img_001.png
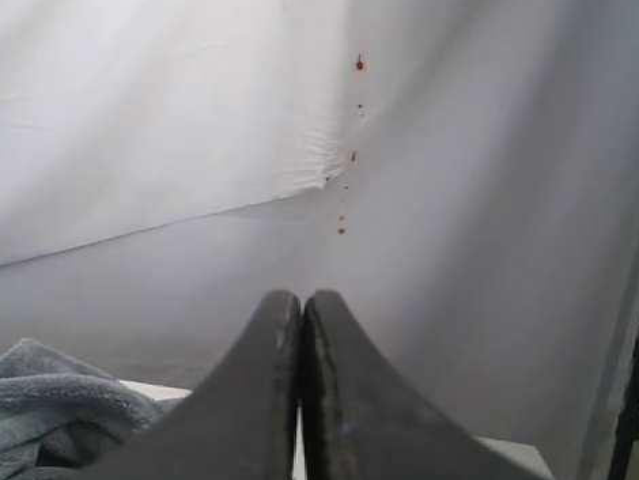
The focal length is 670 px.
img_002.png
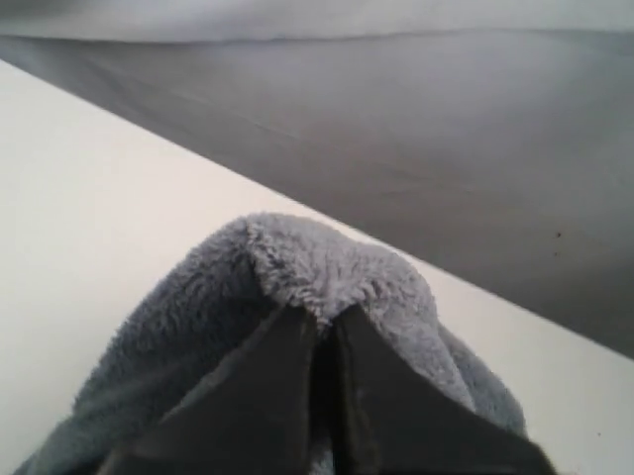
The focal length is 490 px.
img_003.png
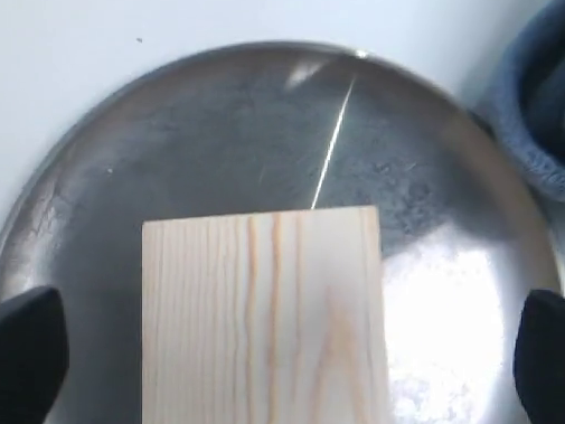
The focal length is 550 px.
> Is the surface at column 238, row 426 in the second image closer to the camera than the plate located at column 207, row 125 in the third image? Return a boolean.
True
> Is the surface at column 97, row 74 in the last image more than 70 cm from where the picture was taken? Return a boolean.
False
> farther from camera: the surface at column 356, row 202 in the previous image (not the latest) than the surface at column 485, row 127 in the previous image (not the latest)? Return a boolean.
True
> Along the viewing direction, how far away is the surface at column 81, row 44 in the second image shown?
82.9 cm.
